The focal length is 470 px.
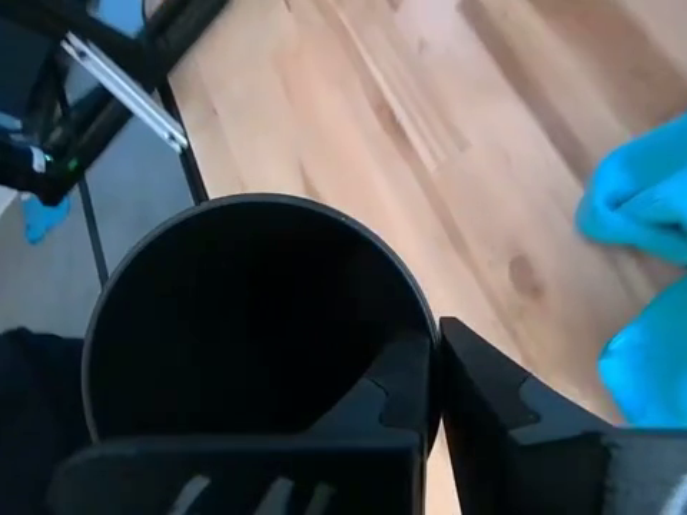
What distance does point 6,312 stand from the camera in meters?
2.897

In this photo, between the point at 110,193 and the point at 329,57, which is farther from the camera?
the point at 110,193

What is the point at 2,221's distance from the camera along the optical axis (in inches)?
122.28

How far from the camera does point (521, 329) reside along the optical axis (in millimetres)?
314

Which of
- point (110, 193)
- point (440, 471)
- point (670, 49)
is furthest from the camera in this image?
point (110, 193)

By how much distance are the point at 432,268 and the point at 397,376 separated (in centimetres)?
29.3

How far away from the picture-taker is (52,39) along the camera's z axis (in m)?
0.527

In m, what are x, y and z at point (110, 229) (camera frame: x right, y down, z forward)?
(-1.106, -0.134, 2.342)

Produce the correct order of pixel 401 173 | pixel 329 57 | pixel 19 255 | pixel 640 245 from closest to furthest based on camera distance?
1. pixel 640 245
2. pixel 401 173
3. pixel 329 57
4. pixel 19 255

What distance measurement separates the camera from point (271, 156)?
482 mm

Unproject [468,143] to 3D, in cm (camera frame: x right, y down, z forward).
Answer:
(9.8, -8.9, 35.5)

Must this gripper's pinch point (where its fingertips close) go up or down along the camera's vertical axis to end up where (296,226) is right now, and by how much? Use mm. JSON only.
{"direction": "up", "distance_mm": 26}

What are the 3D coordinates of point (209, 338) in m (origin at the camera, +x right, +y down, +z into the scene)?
(-0.038, 0.023, 0.138)

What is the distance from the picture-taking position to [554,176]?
31.3 cm

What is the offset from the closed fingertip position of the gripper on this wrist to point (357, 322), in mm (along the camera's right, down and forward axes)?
(-18, 1, 32)

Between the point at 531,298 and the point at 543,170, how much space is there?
91 millimetres

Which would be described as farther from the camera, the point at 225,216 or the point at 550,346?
the point at 550,346

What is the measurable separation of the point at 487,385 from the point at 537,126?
0.996 feet

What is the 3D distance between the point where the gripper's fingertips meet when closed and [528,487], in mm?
57

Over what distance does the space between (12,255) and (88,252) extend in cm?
87.9

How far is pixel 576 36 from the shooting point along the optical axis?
0.315m

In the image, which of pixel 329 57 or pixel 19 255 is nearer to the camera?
pixel 329 57

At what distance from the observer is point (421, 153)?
1.242 ft

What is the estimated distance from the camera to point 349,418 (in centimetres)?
6.1

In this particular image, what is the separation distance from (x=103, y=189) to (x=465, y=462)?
2.664m

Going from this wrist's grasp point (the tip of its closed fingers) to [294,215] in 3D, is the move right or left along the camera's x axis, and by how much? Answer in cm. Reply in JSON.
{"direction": "left", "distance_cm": 3.3}

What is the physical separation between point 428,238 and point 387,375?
301 millimetres
